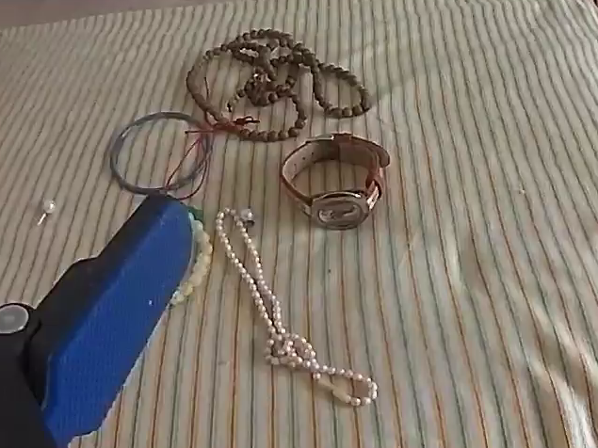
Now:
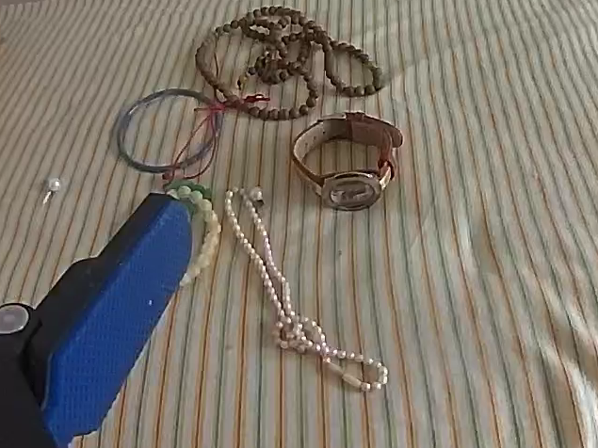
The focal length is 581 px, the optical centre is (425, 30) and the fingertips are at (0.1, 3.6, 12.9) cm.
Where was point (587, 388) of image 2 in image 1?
[575, 401]
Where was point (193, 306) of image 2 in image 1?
[186, 323]
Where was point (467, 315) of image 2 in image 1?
[456, 331]
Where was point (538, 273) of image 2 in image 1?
[525, 289]
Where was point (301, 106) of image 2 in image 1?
[290, 128]
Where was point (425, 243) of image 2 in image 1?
[413, 261]
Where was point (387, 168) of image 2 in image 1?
[374, 187]
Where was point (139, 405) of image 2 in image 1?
[134, 419]
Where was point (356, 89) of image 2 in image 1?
[344, 110]
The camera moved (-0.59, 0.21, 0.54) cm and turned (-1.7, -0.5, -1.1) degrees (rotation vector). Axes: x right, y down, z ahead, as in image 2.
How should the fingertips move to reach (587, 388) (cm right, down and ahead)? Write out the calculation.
Same point in image 1: (575, 401)
Lens distortion: too large to triangulate
Estimated depth ~ 22.5 cm
Right of the camera ~ 7.5 cm
Down from the camera ~ 16.6 cm
Offset = (right, down, depth) - fingertips = (7.5, 16.6, 22.5) - (0.1, 3.6, 12.9) = (7.4, 13.0, 9.6) cm
Between the fingers? no
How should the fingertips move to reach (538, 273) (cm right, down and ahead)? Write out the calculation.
Same point in image 1: (525, 289)
Lens distortion: large, but it has little effect on this depth
Corrected for the turn = (525, 289) rotated by (1.7, 0.5, 1.1) degrees = (524, 271)
Shift in x = 524 - 538 = -14 px
Pixels from centre = 524 - 425 = 99 px
Depth = (focal length * move right - pixels from centre * move ahead) / shift = (581 * (-0.59) - 99 * 0.54) / (-14) = (-342.79 - 53.46) / (-14) = -396.25 / (-14) = 28.3 cm
Right of the camera ~ 6.0 cm
Down from the camera ~ 12.8 cm
Offset = (right, down, depth) - fingertips = (6.0, 12.8, 28.3) - (0.1, 3.6, 12.9) = (5.9, 9.2, 15.4) cm
Between the fingers? no
